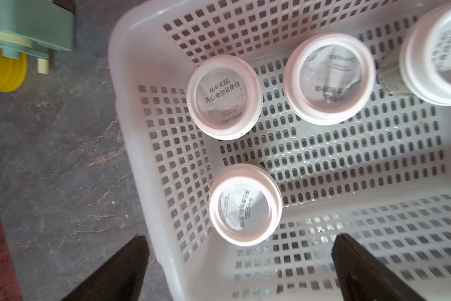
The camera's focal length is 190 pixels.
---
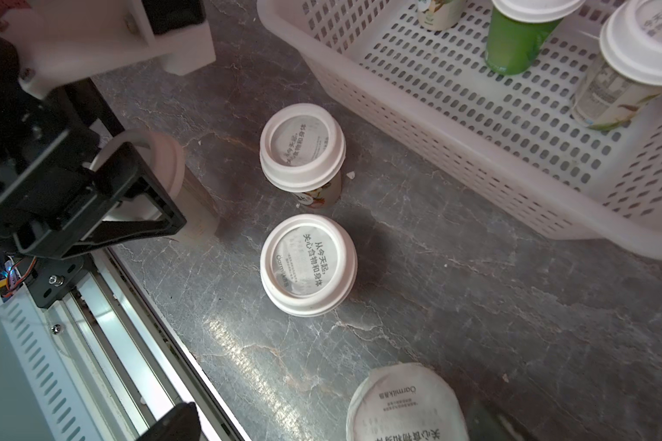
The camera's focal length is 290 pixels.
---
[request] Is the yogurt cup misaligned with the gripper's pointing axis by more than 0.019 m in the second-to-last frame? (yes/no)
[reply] Yes
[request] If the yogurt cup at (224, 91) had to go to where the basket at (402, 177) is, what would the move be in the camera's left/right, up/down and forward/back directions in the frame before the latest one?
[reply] Right by 0.206 m, then down by 0.085 m, then forward by 0.046 m
